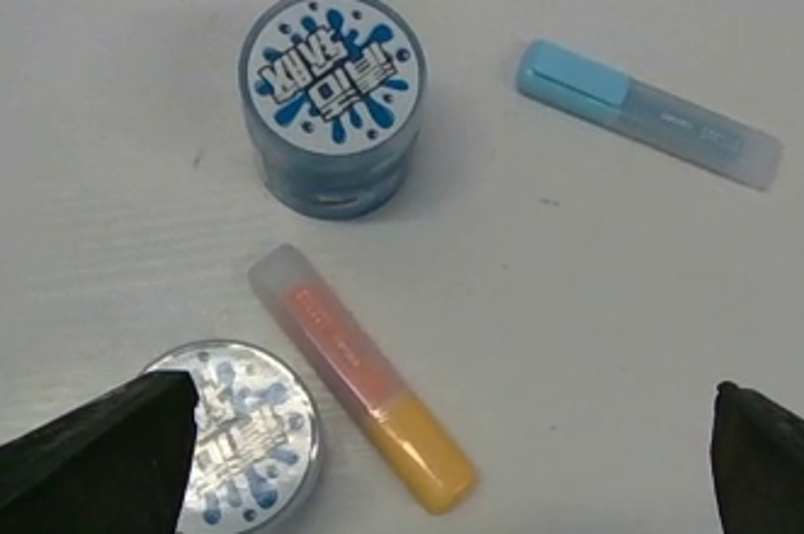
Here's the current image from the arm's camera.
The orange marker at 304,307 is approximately 2.2 centimetres in width.
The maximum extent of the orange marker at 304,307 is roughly 11.8 centimetres.
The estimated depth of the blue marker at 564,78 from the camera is 39.5 centimetres.
